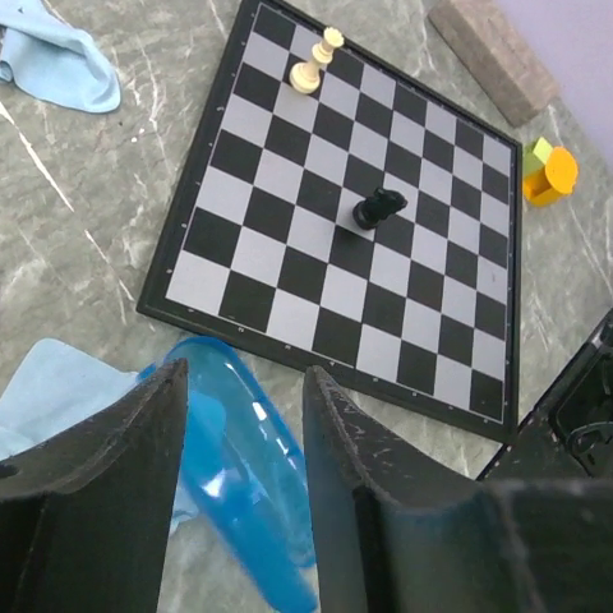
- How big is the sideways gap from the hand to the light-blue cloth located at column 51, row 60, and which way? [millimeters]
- left 146mm
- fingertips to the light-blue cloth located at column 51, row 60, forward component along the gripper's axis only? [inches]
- ~11.5in
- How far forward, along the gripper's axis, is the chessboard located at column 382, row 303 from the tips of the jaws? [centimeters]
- ~19.1cm
